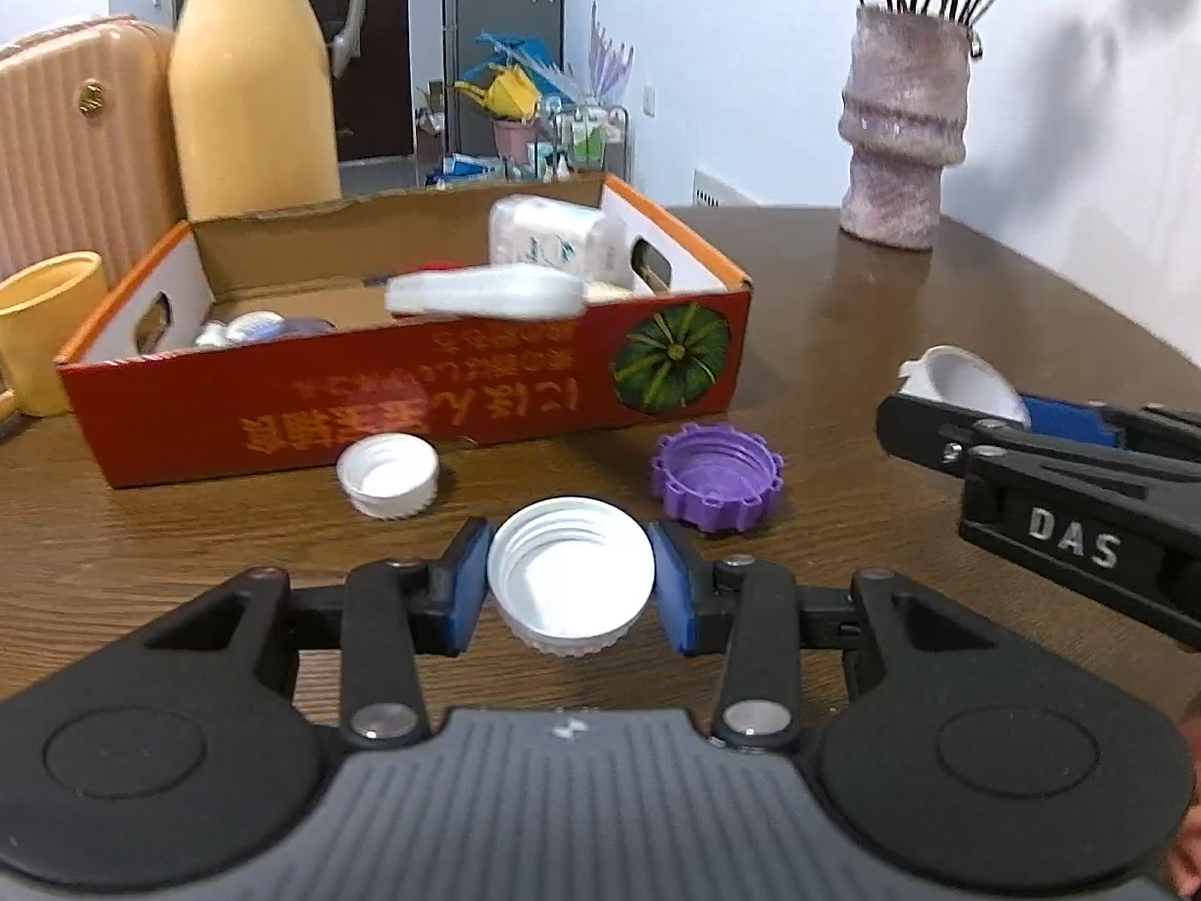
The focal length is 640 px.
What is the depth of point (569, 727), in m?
0.059
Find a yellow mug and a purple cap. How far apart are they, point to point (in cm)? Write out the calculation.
Yellow mug: at (32, 314), depth ≈ 27.3 cm
Purple cap: at (715, 476), depth ≈ 26.0 cm
Difference in the image plane ≈ 38.6 cm
Depth difference = 27.3 − 26.0 = 1.3 cm
Total distance = √(difference in the image plane² + depth difference²) = √(38.6² + 1.3²) = 38.6 cm
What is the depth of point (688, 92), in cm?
153.0
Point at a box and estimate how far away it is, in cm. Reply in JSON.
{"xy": [165, 410], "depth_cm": 24.0}
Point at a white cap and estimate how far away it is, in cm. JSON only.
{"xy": [568, 568], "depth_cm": 14.2}
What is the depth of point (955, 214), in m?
0.723
